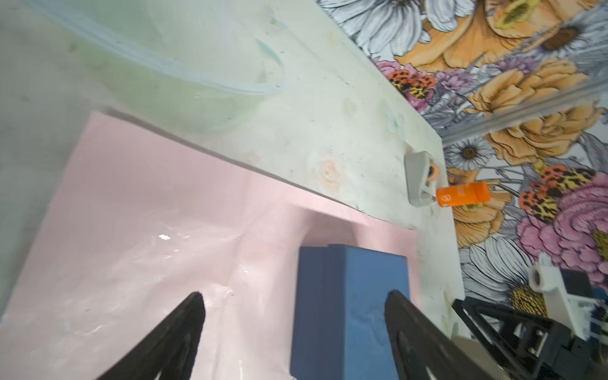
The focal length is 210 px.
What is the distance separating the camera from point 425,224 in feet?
1.741

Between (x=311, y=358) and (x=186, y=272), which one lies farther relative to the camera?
(x=311, y=358)

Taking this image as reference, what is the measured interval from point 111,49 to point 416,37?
1.944 ft

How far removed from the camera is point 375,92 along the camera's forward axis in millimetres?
508

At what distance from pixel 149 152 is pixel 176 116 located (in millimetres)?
44

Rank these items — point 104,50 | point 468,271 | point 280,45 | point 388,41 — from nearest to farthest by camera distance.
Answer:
point 104,50 → point 280,45 → point 388,41 → point 468,271

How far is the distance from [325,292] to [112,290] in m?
0.179

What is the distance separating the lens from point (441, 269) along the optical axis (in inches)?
21.14

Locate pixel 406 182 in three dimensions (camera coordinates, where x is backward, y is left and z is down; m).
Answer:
(-0.515, -0.265, -0.002)

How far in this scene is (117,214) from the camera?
169mm

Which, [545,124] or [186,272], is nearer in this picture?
[186,272]

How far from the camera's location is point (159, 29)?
0.219 meters

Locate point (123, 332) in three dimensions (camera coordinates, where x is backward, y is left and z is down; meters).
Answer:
(-0.158, 0.127, 0.103)

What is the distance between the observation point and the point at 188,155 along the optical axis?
0.694 feet

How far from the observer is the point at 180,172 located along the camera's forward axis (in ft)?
0.669

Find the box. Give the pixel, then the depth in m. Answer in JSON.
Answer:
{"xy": [348, 313], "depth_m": 0.199}

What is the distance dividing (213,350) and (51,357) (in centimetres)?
10.5

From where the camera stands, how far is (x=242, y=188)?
24.0cm
